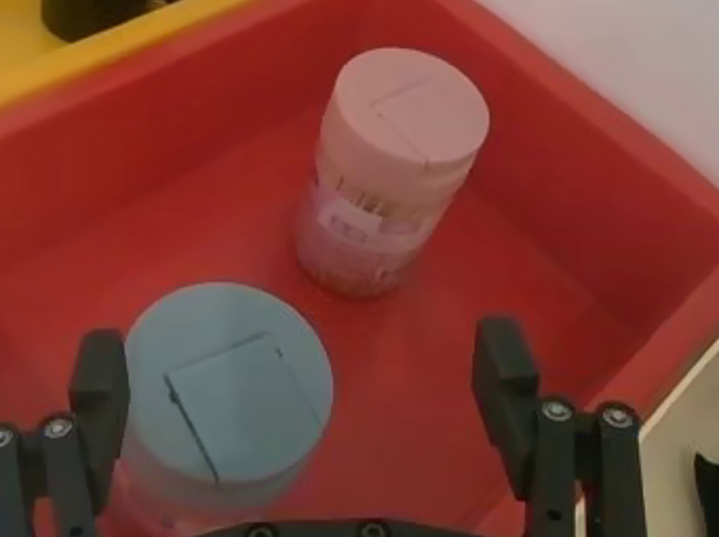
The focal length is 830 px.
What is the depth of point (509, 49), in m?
0.302
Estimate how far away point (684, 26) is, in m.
0.271
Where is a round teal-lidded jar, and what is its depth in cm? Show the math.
Pixel: (222, 407)
Edge pixels: (224, 512), (232, 283)
Apparent span = √((232 - 224)² + (512 - 283)²) = 229 px
Actual span ≈ 5.1 cm
Distance from the camera = focal length · actual span / apparent span = 830 · 5.1 / 229 = 18.5 cm
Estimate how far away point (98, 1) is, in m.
0.329
